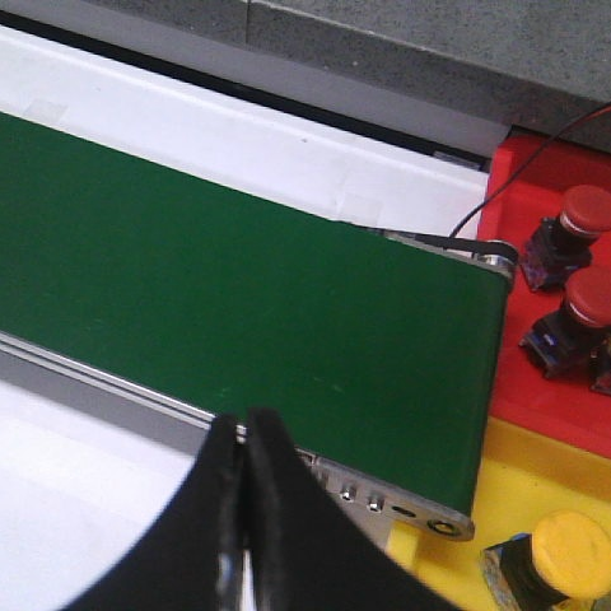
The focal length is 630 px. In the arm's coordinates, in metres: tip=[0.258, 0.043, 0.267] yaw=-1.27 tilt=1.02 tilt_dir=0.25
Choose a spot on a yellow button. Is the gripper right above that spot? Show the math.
Yellow button: at (577, 554)
Going straight down, the gripper lands: below the picture
Error right in the picture ≈ 0.156 m
Error up in the picture ≈ 0.031 m
Picture right, in the arm's axes = (cos(yaw), sin(yaw)) = (cos(-1.27), sin(-1.27)) = (0.296, -0.955)
Picture up, in the arm's axes = (-sin(yaw), cos(yaw)) = (0.955, 0.296)
Move = error right · picture right + error up · picture up = 0.156 · (0.296, -0.955) + 0.031 · (0.955, 0.296) = (0.076, -0.140) m
Target = tip + move = (0.258, 0.043) + (0.076, -0.140) = (0.334, -0.097) m
Distance to move = √(0.076² + (-0.140)²) = 0.159 m
Lined up (within 0.02 m)? 0.159 ≥ 0.02, so no
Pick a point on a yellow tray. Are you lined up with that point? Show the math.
Yellow tray: at (523, 489)
Going straight down, the gripper lands: below the picture
Error right in the picture ≈ 0.178 m
Error up in the picture ≈ 0.086 m
Picture right, in the arm's axes = (cos(yaw), sin(yaw)) = (cos(-1.27), sin(-1.27)) = (0.296, -0.955)
Picture up, in the arm's axes = (-sin(yaw), cos(yaw)) = (0.955, 0.296)
Move = error right · picture right + error up · picture up = 0.178 · (0.296, -0.955) + 0.086 · (0.955, 0.296) = (0.135, -0.145) m
Target = tip + move = (0.258, 0.043) + (0.135, -0.145) = (0.393, -0.102) m
Distance to move = √(0.135² + (-0.145)²) = 0.198 m
Lined up (within 0.02 m)? 0.198 ≥ 0.02, so no
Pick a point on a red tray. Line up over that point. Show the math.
Red tray: at (530, 396)
Going straight down, the gripper lands: below the picture
Error right in the picture ≈ 0.199 m
Error up in the picture ≈ 0.145 m
Picture right, in the arm's axes = (cos(yaw), sin(yaw)) = (cos(-1.27), sin(-1.27)) = (0.296, -0.955)
Picture up, in the arm's axes = (-sin(yaw), cos(yaw)) = (0.955, 0.296)
Move = error right · picture right + error up · picture up = 0.199 · (0.296, -0.955) + 0.145 · (0.955, 0.296) = (0.197, -0.147) m
Target = tip + move = (0.258, 0.043) + (0.197, -0.147) = (0.455, -0.104) m
Distance to move = √(0.197² + (-0.147)²) = 0.246 m
Lined up already (within 0.02 m)? 0.246 ≥ 0.02, so no
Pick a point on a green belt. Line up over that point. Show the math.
Green belt: at (155, 255)
Going straight down, the gripper lands: below the picture
Error right in the picture ≈ -0.040 m
Error up in the picture ≈ 0.196 m
Picture right, in the arm's axes = (cos(yaw), sin(yaw)) = (cos(-1.27), sin(-1.27)) = (0.296, -0.955)
Picture up, in the arm's axes = (-sin(yaw), cos(yaw)) = (0.955, 0.296)
Move = error right · picture right + error up · picture up = -0.040 · (0.296, -0.955) + 0.196 · (0.955, 0.296) = (0.175, 0.096) m
Target = tip + move = (0.258, 0.043) + (0.175, 0.096) = (0.433, 0.139) m
Distance to move = √(0.175² + 0.096²) = 0.200 m
Lined up already (within 0.02 m)? 0.200 ≥ 0.02, so no
